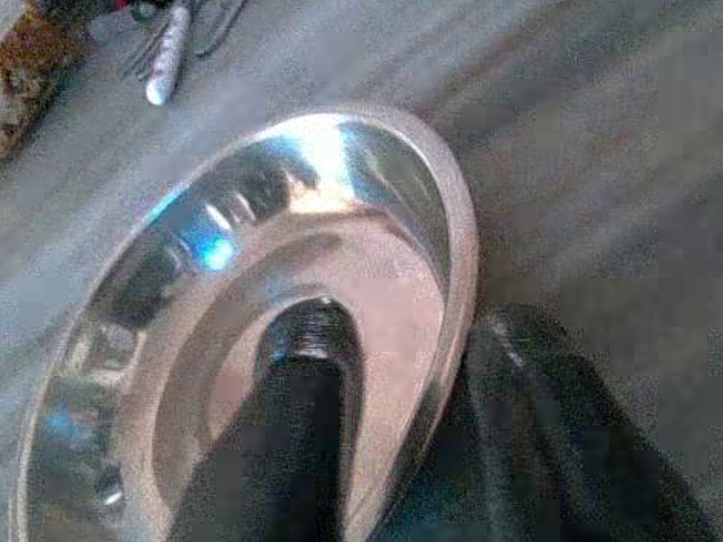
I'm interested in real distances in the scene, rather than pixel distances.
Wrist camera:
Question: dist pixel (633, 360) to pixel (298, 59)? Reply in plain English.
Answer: It's about 187 millimeters.

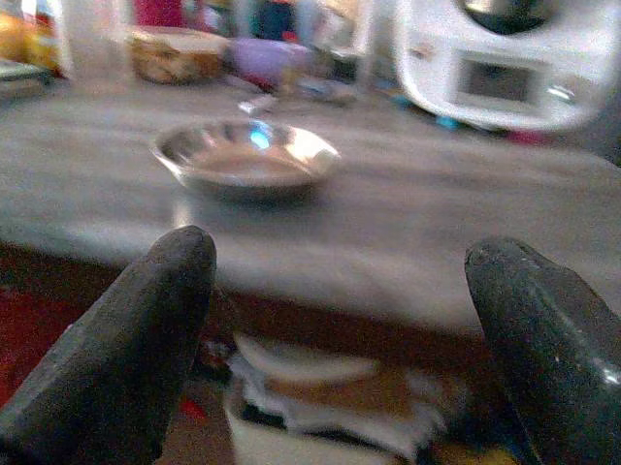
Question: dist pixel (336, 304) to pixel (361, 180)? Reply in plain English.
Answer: It's about 135 millimeters.

